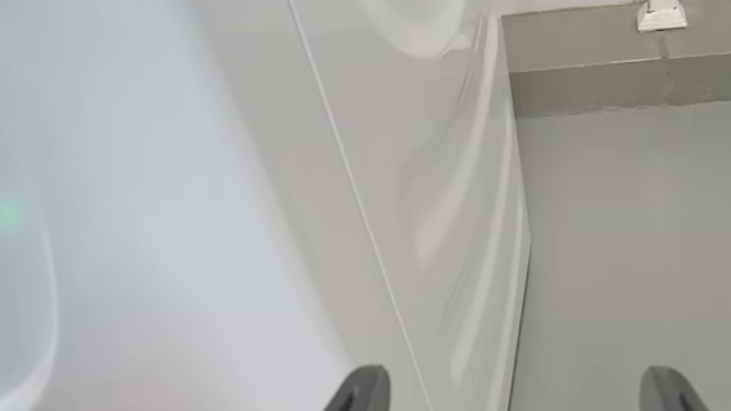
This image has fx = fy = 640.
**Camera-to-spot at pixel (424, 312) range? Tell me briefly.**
The spot at pixel (424, 312) sits 31.8 cm from the camera.

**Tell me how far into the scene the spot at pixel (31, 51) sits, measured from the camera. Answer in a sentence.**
In camera coordinates, the spot at pixel (31, 51) has a depth of 18.6 cm.

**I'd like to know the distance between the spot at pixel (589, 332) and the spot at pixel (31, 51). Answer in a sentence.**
A string stretched from the spot at pixel (589, 332) to the spot at pixel (31, 51) would measure 51.6 cm.

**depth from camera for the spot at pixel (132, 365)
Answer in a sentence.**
From the viewpoint of this photo, the spot at pixel (132, 365) is 26.2 cm away.

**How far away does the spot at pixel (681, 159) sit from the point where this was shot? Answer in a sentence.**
The estimated depth of the spot at pixel (681, 159) from the camera is 76.8 cm.

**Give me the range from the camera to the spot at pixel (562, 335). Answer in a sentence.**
In camera coordinates, the spot at pixel (562, 335) has a depth of 58.3 cm.

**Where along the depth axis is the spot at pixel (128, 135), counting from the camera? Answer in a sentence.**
In this image, the depth of the spot at pixel (128, 135) is roughly 19.3 cm.

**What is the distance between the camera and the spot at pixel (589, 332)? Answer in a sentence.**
In this image, the depth of the spot at pixel (589, 332) is roughly 57.6 cm.

